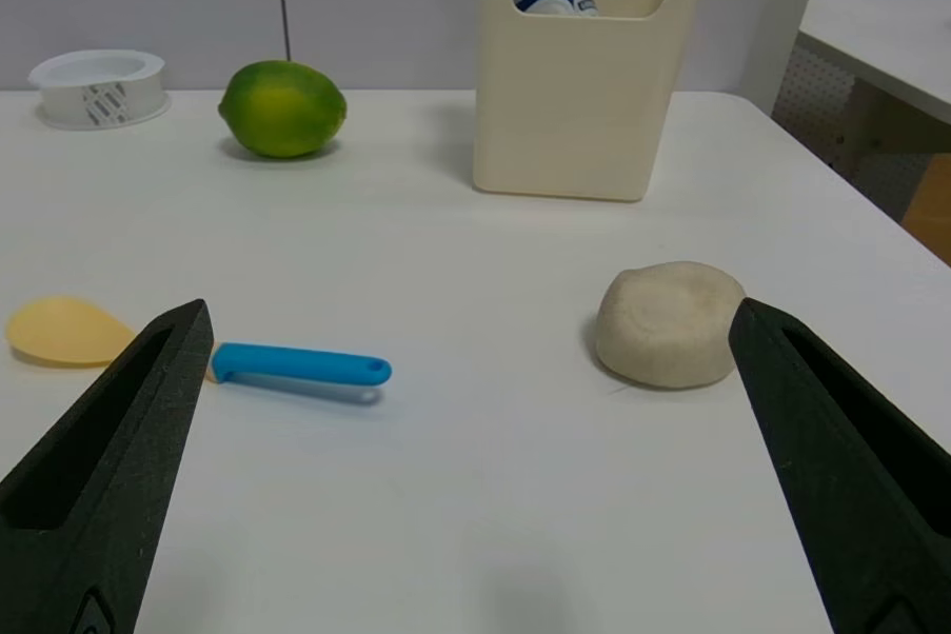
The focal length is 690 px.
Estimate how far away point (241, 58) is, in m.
0.61
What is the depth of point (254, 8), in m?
0.58
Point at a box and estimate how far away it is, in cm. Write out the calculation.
Pixel: (577, 94)
Opposite edges: (477, 80), (674, 85)
Size in the image = √((674 − 477)² + (85 − 80)²) = 197 px
True size ≈ 10.8 cm
Distance from the camera = focal length × true size ÷ size in the image = 690 × 10.8 ÷ 197 = 37.8 cm
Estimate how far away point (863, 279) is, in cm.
35.8
